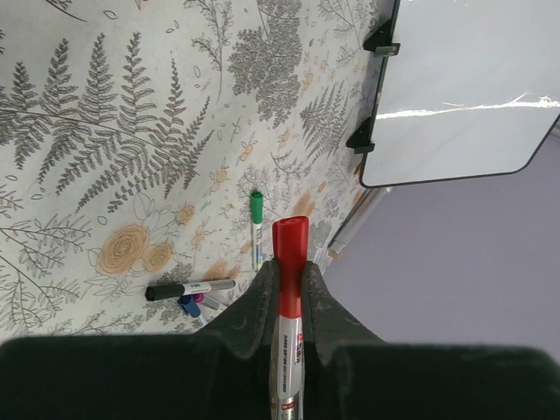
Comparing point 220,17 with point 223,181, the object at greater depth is point 223,181.
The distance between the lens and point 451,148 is 572 mm.
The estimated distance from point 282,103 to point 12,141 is 223 mm.
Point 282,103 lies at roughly 344 mm from the camera.
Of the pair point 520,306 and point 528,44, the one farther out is point 520,306.
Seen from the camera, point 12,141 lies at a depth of 168 mm.
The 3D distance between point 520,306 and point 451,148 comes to 425 mm.
